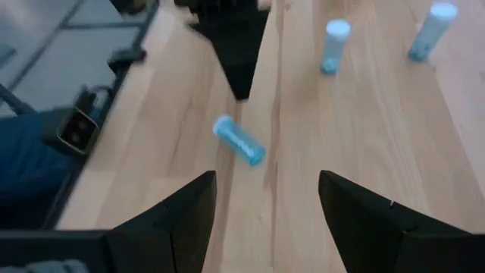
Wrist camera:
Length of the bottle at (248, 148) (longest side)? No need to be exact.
Roughly 7 centimeters at its longest.

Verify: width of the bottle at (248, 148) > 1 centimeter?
yes

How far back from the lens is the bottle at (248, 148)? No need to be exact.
That's 26 centimeters.

